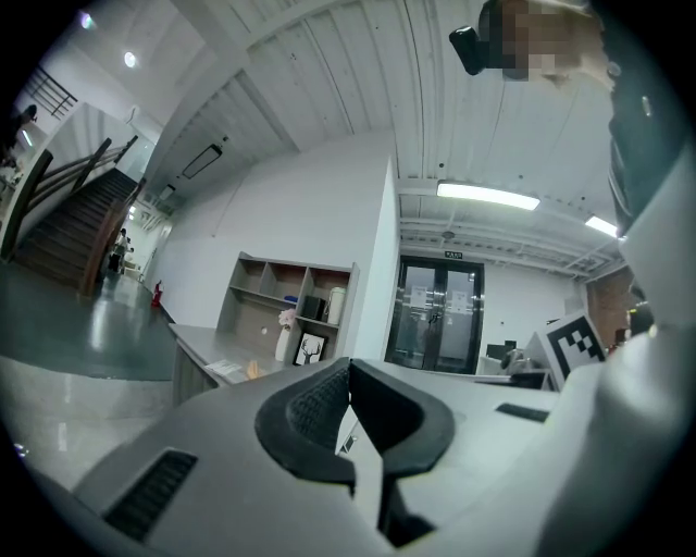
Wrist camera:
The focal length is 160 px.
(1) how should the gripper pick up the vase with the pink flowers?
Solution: grip the vase gently around its body and keep it upright, without squashing the flowers.
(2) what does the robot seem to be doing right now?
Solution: it's hard to say, since the gripper isn't holding anything obvious and no clear task is under way.
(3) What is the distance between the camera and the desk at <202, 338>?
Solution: 0.70m
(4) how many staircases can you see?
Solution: there's one staircase, over on the left.
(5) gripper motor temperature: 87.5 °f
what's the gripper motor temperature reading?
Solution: 87.5 °f
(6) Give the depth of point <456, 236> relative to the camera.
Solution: 2.85m
